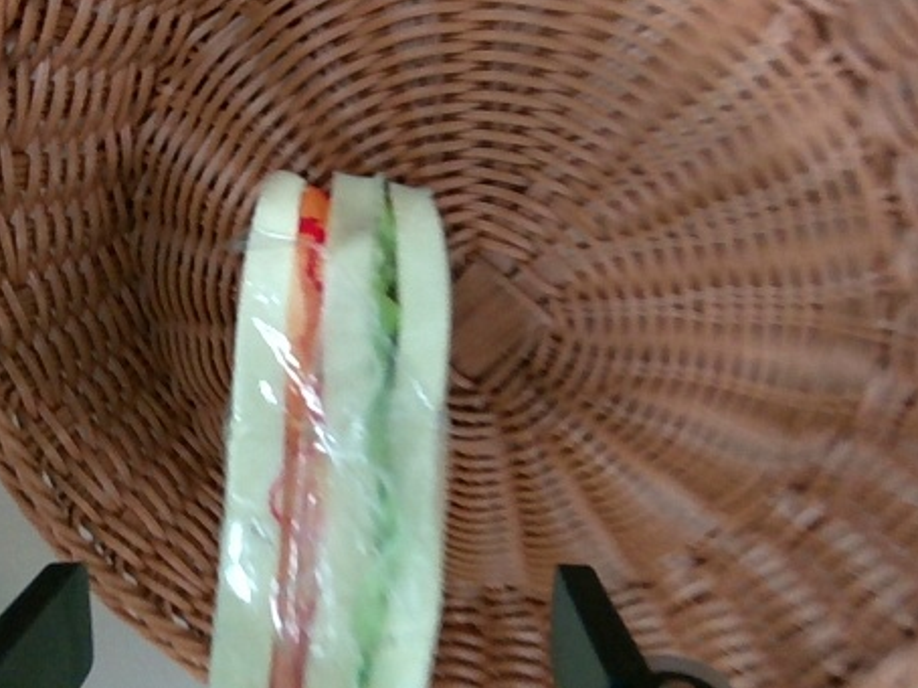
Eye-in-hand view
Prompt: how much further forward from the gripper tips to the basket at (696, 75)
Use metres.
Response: 0.047 metres

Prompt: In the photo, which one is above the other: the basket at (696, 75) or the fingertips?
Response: the basket at (696, 75)

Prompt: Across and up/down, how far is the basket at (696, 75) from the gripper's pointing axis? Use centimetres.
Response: right by 8.9 centimetres; up by 10.7 centimetres

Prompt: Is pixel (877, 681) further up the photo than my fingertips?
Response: no

